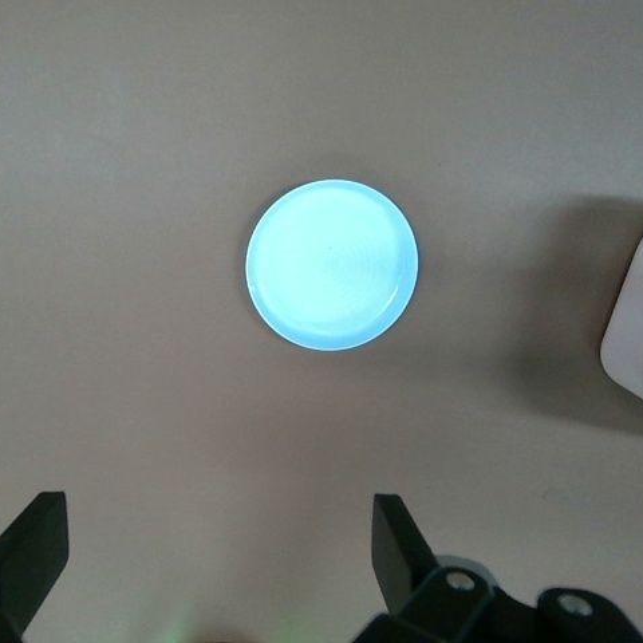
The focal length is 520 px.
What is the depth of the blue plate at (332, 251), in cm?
56.6
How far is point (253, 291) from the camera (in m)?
0.575
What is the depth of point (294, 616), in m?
0.691
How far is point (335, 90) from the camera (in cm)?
53.6
